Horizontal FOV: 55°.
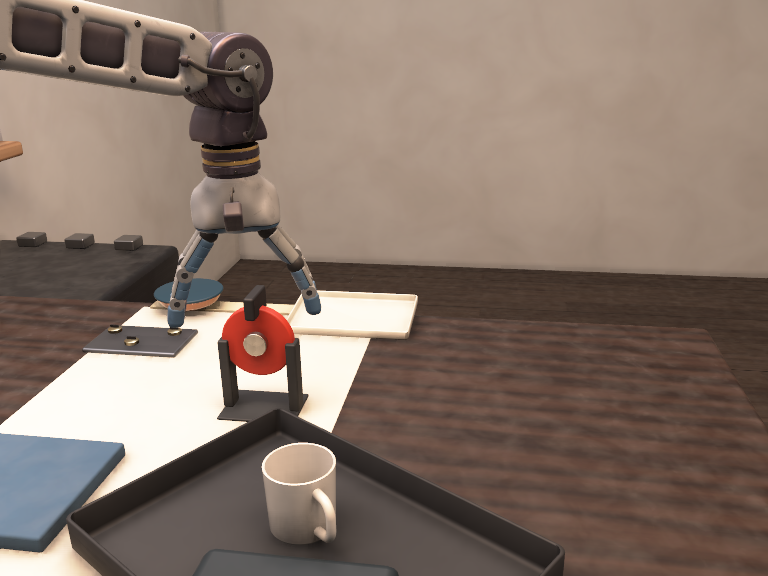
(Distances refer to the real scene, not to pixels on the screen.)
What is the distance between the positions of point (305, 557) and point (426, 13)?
3.270 meters

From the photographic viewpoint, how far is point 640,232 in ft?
12.590

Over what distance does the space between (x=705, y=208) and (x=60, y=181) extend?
3010mm

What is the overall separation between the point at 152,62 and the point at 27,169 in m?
1.903

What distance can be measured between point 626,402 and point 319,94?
119.98 inches

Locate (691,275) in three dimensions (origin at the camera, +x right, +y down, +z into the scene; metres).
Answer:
(1.623, -0.066, 3.875)

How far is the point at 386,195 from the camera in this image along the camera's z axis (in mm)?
3983

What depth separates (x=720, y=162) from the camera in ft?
11.982

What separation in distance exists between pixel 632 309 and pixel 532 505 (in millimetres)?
2743

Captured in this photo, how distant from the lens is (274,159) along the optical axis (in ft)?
13.157

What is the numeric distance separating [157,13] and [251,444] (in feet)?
8.663

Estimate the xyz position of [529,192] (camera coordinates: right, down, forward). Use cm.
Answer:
(76.4, -50.1, 385.5)

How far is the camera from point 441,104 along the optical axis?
3766mm

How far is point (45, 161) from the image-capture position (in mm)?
2404

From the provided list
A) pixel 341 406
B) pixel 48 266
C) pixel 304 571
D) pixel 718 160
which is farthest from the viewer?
pixel 718 160

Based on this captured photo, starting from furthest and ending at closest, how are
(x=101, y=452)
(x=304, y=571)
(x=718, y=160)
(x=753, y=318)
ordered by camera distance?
1. (x=718, y=160)
2. (x=753, y=318)
3. (x=101, y=452)
4. (x=304, y=571)

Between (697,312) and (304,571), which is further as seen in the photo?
(697,312)

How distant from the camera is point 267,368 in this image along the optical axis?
1099 mm

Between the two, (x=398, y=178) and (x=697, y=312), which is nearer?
(x=697, y=312)

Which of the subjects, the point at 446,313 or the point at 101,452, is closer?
the point at 101,452

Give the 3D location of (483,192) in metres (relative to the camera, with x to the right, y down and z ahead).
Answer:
(0.528, -0.506, 3.893)

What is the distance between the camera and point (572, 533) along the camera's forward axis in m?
0.854

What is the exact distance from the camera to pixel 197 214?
0.757m
